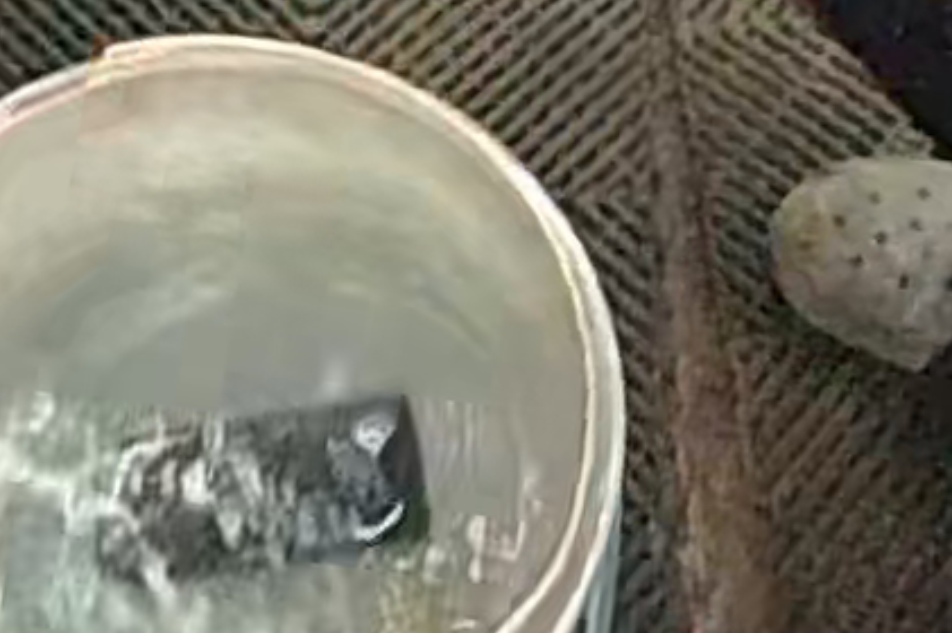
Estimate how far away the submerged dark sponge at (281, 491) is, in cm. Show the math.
Edges: (96, 521), (425, 470)
Real size: about 14.6 cm
Apparent size = sqrt((425 - 96)^2 + (521 - 470)^2) = 333 px
Focal length: about 1690 px
Distance = focal length * real size / apparent size = 1690 * 14.6 / 333 = 74.1 cm
